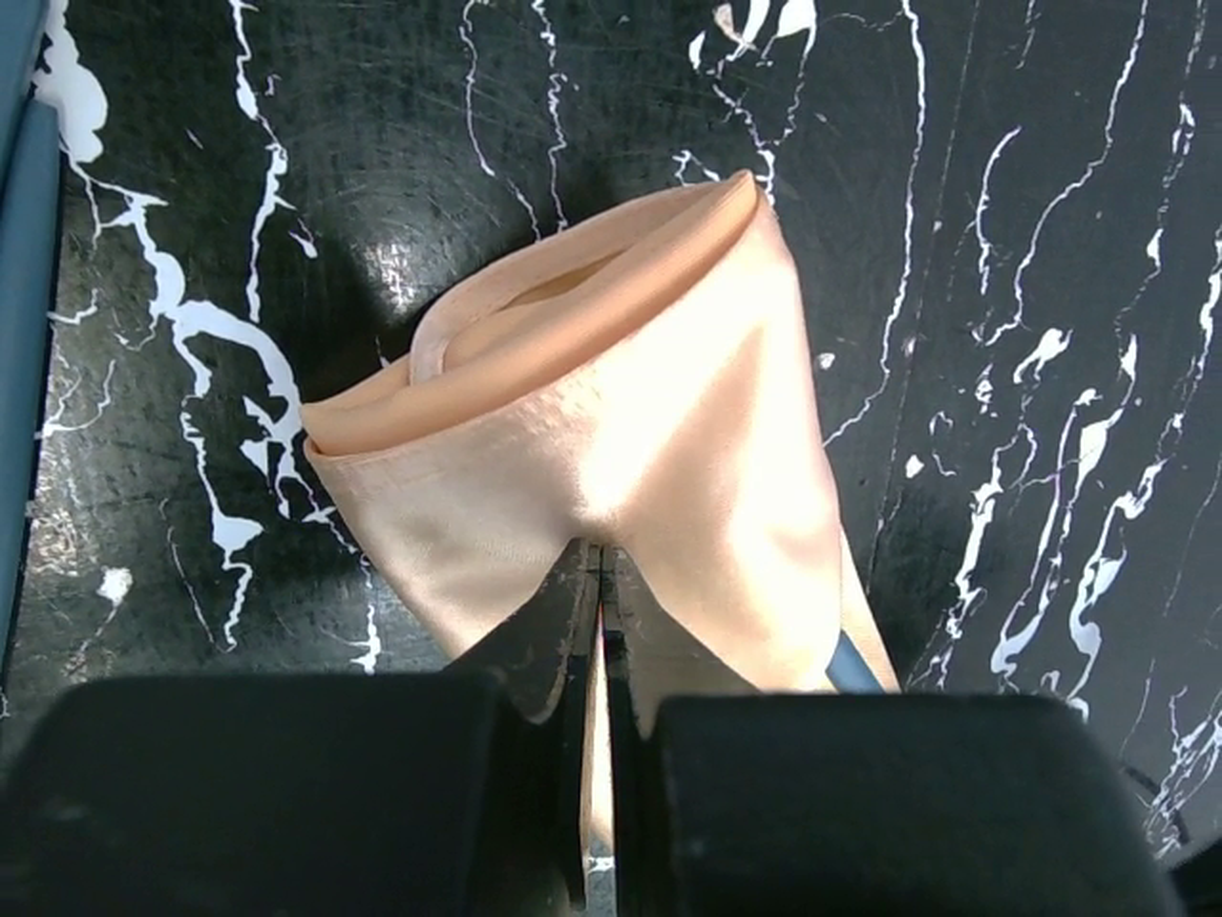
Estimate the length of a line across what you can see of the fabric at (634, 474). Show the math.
Real size ≈ 8.3 cm
Endpoints: (361, 542), (817, 430)
Size in the image = √((817 − 361)² + (542 − 430)²) = 470 px
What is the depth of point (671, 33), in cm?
13.8
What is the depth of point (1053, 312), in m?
0.211
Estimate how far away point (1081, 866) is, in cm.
3.0
